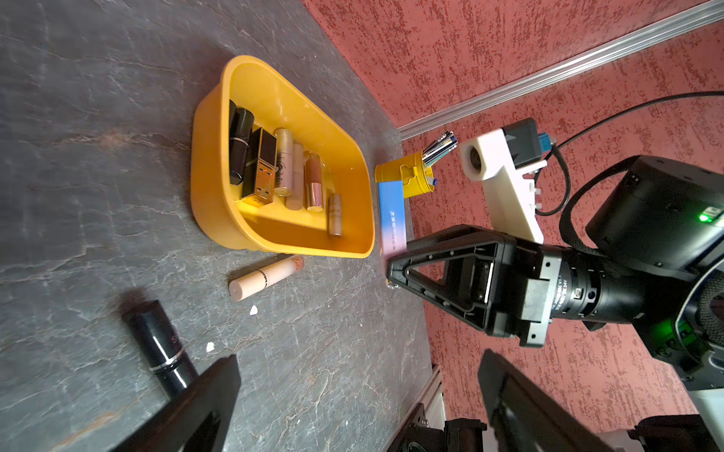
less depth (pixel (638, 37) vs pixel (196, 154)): pixel (196, 154)
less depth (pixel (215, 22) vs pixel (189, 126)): pixel (189, 126)
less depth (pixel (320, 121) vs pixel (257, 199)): pixel (257, 199)
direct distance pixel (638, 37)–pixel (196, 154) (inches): 39
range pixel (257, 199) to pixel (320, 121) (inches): 5
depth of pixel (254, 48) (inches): 13
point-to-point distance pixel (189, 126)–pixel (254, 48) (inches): 6
